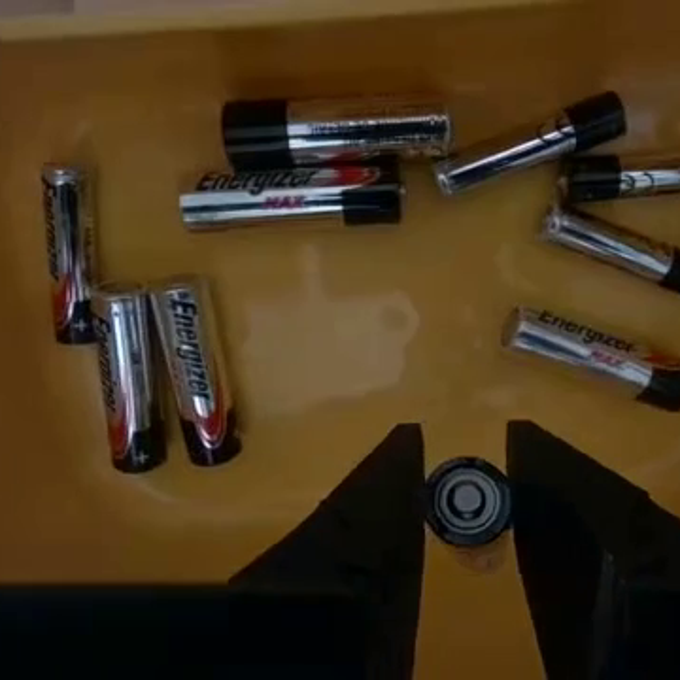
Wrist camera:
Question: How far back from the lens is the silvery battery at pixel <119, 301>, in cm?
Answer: 14.6cm

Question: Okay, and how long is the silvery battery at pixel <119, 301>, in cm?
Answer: 4.9cm

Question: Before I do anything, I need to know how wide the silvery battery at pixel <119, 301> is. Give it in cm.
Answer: 1.3cm

